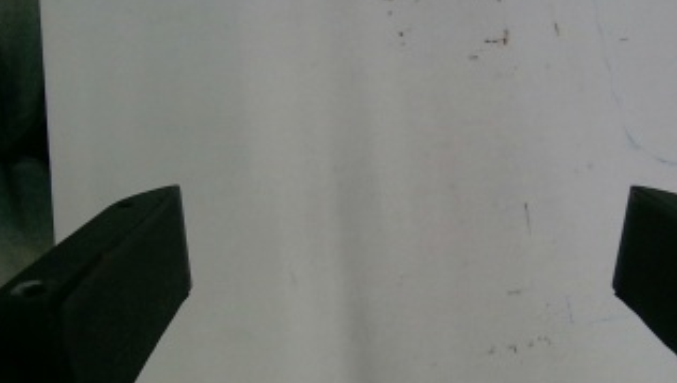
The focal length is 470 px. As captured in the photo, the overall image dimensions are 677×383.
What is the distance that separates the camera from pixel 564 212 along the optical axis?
241 mm

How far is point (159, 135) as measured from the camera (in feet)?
0.792

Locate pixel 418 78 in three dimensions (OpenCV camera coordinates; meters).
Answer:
(0.043, -0.061, 0.247)

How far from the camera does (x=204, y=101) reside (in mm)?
244

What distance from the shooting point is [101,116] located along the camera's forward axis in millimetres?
242

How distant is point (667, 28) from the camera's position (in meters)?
0.252

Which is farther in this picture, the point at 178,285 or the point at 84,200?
the point at 84,200

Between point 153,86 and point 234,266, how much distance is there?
10.2 centimetres

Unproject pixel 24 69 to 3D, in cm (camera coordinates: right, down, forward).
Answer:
(-27.2, -10.6, 41.1)

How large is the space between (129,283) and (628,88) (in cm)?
26.9

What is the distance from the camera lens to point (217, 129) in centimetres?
24.2

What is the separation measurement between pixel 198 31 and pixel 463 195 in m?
0.165

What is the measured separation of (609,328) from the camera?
23.6 cm

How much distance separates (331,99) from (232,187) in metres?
0.068

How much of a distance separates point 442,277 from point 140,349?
17.9cm

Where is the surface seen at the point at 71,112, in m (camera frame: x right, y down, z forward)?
(-0.136, -0.041, 0.242)

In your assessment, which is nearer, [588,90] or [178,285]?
[178,285]

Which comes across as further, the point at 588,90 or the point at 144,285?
the point at 588,90

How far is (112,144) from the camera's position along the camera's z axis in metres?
0.241

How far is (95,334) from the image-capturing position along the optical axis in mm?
68

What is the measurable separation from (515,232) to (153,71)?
0.206 meters
